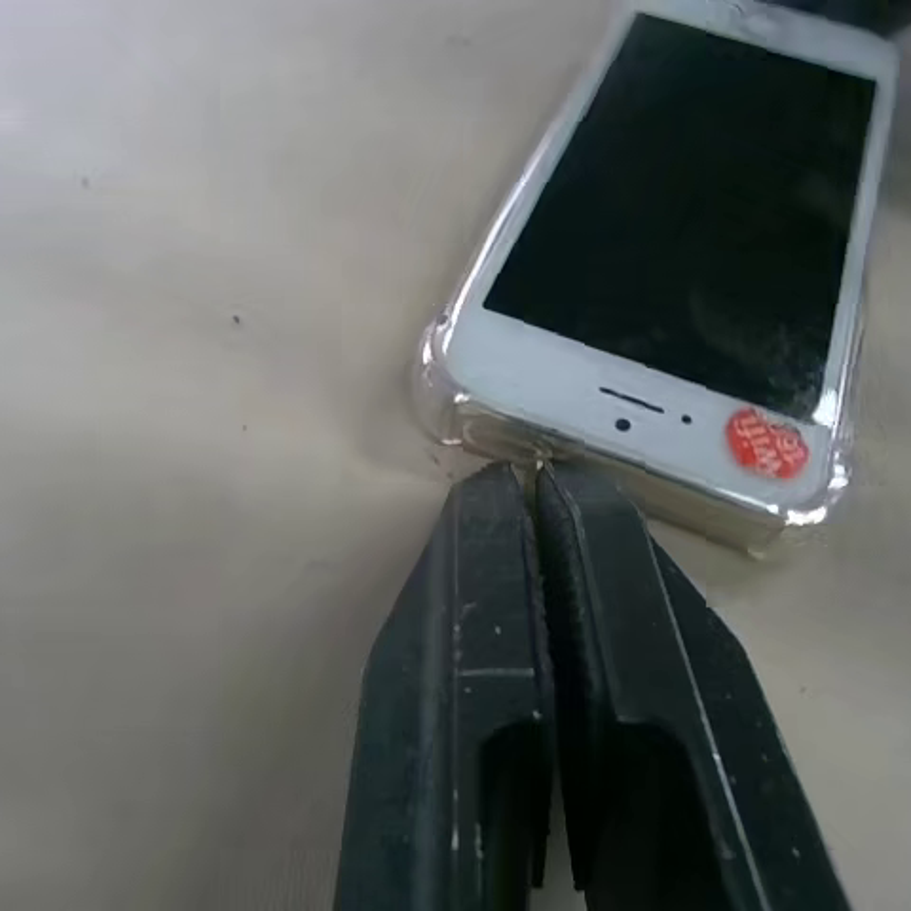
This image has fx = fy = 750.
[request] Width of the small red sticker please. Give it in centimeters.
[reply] 1.1
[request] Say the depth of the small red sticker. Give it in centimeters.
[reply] 10.4
